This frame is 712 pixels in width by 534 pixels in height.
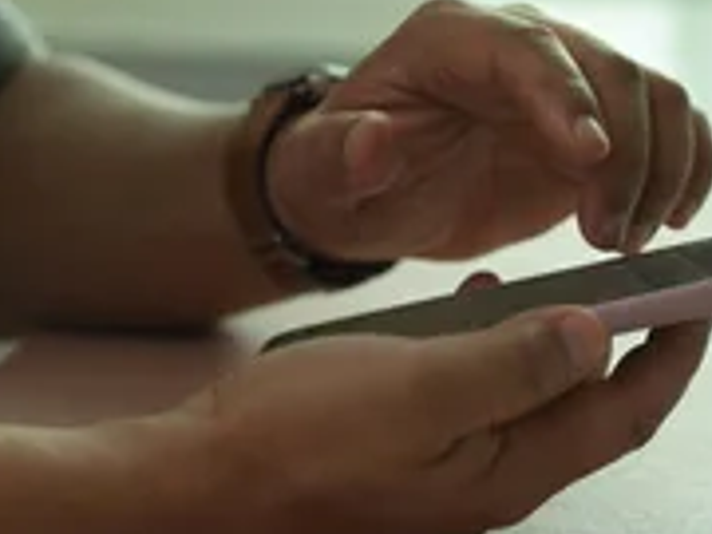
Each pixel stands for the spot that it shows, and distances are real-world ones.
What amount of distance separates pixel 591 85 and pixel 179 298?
0.21 metres

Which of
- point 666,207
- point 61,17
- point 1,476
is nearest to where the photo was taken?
point 1,476

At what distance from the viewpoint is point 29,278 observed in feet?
4.04

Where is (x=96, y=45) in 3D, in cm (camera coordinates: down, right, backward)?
(-13, -15, -185)

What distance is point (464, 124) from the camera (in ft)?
3.65

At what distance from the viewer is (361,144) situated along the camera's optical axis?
3.41 feet

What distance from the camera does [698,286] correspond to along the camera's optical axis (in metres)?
0.92

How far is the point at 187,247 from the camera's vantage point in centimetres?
118

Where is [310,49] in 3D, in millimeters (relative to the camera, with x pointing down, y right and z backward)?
(-128, -26, -1845)

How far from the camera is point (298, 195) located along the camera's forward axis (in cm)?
115

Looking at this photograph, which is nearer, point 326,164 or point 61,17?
point 326,164

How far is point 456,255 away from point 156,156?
138 mm

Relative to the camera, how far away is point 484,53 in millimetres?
1055

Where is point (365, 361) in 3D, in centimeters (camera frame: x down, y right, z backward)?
(3, 0, -88)

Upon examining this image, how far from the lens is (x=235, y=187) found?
46.6 inches

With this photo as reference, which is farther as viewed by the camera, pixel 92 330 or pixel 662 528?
pixel 92 330

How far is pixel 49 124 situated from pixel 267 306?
132 millimetres

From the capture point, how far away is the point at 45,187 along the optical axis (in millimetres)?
1241

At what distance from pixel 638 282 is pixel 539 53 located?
0.43ft

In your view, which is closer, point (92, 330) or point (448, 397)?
point (448, 397)

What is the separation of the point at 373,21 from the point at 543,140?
85cm

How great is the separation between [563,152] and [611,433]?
14 cm

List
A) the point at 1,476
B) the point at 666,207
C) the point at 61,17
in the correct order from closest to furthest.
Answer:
1. the point at 1,476
2. the point at 666,207
3. the point at 61,17
